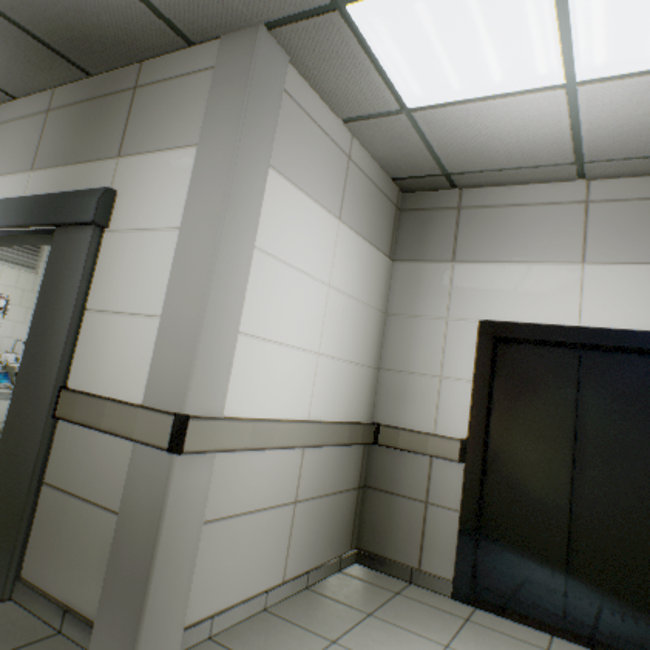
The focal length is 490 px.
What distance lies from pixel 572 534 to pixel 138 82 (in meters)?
4.33

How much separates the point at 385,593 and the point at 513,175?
3.35 metres

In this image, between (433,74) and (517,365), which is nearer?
(433,74)

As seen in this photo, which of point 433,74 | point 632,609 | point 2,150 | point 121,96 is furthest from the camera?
point 2,150

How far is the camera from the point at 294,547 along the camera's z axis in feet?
11.2

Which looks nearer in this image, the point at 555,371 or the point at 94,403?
the point at 94,403

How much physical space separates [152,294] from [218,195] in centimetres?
66

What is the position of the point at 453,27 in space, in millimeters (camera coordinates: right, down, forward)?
(660, -1543, 2465)

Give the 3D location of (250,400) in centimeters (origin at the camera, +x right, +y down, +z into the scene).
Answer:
(-43, 43, 288)

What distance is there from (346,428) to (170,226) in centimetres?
204

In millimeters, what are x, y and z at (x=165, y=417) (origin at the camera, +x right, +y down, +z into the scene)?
(-771, 439, 2408)

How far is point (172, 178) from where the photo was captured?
9.17 ft

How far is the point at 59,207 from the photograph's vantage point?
10.1 feet

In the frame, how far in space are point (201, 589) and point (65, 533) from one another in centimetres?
78

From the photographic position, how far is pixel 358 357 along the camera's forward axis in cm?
408

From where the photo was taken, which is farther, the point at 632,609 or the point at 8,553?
the point at 632,609

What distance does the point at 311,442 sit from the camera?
11.2 ft

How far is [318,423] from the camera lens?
3.49 metres

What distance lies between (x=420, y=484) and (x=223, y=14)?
3.60 meters

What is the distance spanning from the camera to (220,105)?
105 inches

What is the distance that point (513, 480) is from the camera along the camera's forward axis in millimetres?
3888

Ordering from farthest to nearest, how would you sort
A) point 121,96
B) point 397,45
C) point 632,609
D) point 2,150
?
point 2,150 > point 632,609 > point 121,96 > point 397,45

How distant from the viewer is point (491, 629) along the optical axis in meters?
3.43
